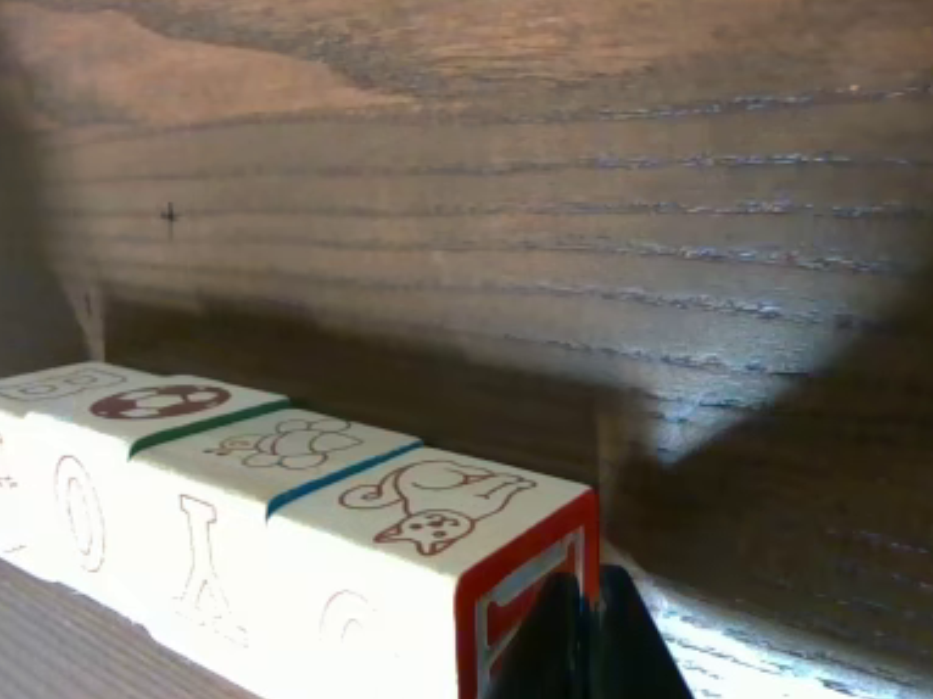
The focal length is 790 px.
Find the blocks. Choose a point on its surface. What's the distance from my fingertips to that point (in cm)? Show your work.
Where the fingertips would meet: pixel (570, 635), depth ~ 9.5 cm
Blocks: pixel (218, 517), depth ~ 10.1 cm
Forward = object depth - fingertip depth = 10.1 - 9.5 = 0.6 cm
Right of the fingertips ~ -4.5 cm
Down from the fingertips ~ -1.3 cm
Straight-line distance = sqrt(forward**2 + right**2 + down**2) = sqrt(0.6**2 + (-4.5)**2 + (-1.3)**2) = 4.7 cm
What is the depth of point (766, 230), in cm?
8.6
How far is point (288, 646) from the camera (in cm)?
9.8
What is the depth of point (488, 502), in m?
0.099
